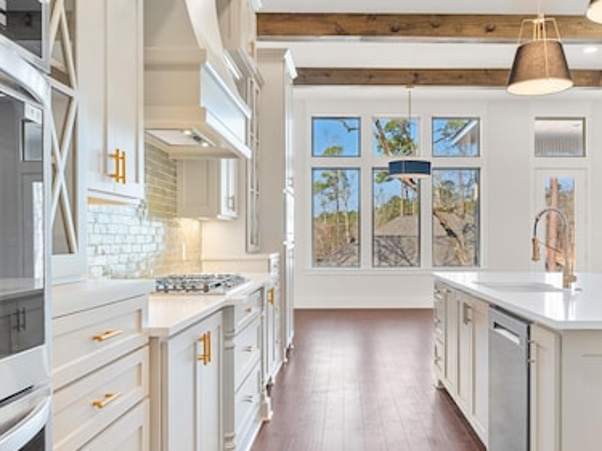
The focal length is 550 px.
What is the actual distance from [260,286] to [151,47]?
1523 mm

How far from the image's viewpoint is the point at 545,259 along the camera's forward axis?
328 inches

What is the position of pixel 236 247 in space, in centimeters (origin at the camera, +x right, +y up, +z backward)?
(-48, -17, -431)

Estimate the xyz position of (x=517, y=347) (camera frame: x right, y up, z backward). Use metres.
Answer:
(0.87, -0.49, -2.14)

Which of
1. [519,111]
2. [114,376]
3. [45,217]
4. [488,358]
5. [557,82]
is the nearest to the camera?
[45,217]

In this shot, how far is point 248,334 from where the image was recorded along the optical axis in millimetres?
3037

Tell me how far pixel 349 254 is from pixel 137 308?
24.0 feet

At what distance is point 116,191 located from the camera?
200 cm

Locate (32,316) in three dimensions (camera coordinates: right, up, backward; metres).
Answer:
(-0.46, -0.16, -1.01)

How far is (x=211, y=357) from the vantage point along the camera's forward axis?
2.35 metres

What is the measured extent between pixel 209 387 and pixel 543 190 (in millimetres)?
7612

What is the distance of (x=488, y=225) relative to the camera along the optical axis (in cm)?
856

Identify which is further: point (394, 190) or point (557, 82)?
point (394, 190)

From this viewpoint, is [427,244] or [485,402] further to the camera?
[427,244]

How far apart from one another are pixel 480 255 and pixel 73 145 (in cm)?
785

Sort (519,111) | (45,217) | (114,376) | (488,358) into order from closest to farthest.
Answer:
(45,217) → (114,376) → (488,358) → (519,111)

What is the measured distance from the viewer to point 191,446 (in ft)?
6.90

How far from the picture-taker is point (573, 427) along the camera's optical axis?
176 centimetres

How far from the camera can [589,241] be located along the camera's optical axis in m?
8.37

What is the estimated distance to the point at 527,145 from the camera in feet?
27.8

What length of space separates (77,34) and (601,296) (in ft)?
7.86

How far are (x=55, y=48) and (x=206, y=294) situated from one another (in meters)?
1.36

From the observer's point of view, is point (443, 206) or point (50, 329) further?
point (443, 206)
